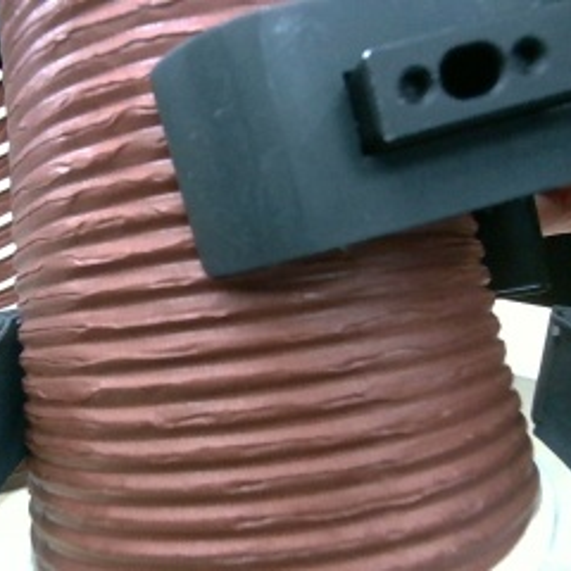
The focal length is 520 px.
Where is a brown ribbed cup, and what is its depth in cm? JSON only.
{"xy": [279, 427], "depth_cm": 6.8}
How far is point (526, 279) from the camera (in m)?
0.123
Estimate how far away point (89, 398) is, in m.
0.071
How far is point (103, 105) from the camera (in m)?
0.074
